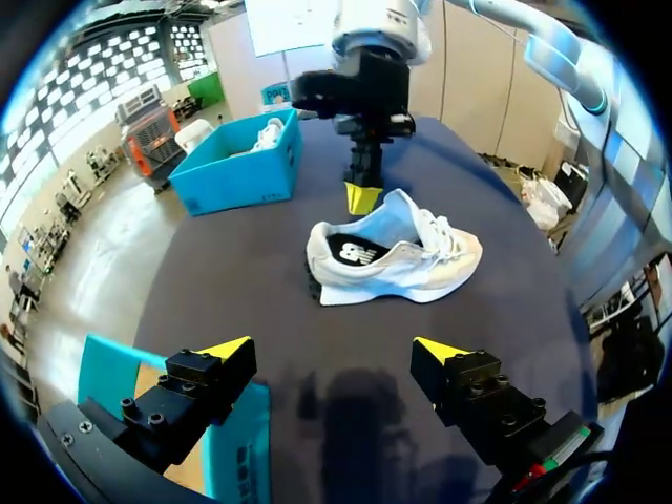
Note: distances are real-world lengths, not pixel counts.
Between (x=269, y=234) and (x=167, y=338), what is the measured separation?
0.984 feet

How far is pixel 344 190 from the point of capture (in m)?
0.513

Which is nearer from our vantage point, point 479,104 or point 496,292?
point 496,292

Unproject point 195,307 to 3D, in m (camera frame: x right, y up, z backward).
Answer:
(-0.258, -0.093, -0.350)

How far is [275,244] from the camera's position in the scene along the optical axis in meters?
0.427

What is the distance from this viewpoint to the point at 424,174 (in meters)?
0.540

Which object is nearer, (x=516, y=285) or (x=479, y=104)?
(x=516, y=285)

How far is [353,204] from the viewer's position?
24.3cm

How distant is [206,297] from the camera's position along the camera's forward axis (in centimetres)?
36.2

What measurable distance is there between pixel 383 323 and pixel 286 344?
0.482 ft

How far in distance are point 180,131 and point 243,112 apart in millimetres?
849

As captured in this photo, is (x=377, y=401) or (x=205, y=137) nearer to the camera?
(x=377, y=401)

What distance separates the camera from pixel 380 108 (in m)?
0.171

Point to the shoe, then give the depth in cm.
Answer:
[394, 257], 26.2 cm

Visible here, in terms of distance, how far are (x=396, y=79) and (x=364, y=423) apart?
394 millimetres

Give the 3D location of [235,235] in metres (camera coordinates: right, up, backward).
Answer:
(-0.216, 0.048, -0.454)

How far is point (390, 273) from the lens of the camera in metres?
0.276

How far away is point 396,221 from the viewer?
1.006 feet
